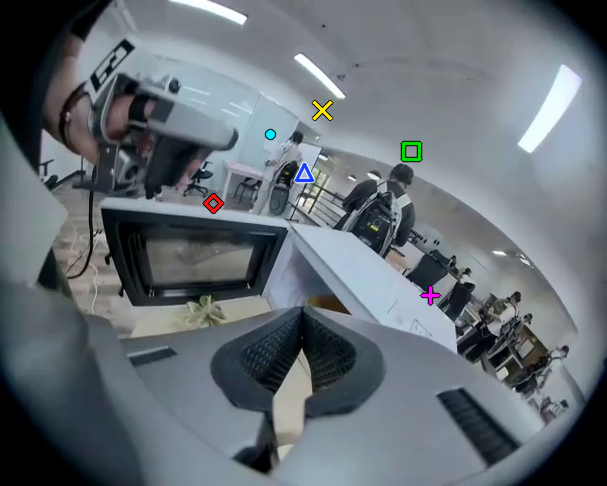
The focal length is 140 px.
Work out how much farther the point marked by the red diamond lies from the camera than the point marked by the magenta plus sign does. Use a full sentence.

How much farther the point marked by the red diamond is than the point marked by the magenta plus sign from the camera: 82 cm.

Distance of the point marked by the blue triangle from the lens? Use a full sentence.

From the lens, the point marked by the blue triangle is about 295 cm away.

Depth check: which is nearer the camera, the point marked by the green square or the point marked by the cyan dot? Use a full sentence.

Of the point marked by the cyan dot and the point marked by the green square, the one nearer the lens is the point marked by the green square.

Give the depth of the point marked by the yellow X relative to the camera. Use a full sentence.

The distance between the lens and the point marked by the yellow X is 335 cm.

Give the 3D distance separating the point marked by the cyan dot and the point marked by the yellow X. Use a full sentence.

The point marked by the yellow X lies at a distance from the point marked by the cyan dot of about 176 cm.

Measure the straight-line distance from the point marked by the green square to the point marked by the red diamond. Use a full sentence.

The estimated distance from the point marked by the red diamond to the point marked by the green square is 425 cm.

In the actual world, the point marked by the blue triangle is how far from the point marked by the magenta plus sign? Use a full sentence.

The distance from the point marked by the blue triangle to the point marked by the magenta plus sign is 330 cm.

